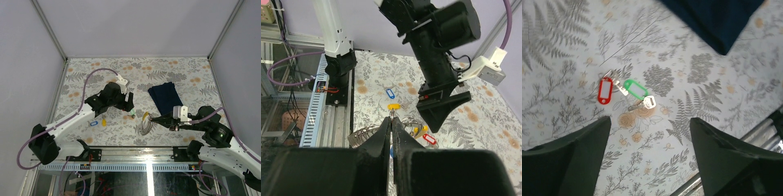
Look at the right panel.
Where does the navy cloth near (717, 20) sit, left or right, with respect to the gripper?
right
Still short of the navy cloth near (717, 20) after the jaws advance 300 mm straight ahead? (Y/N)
N
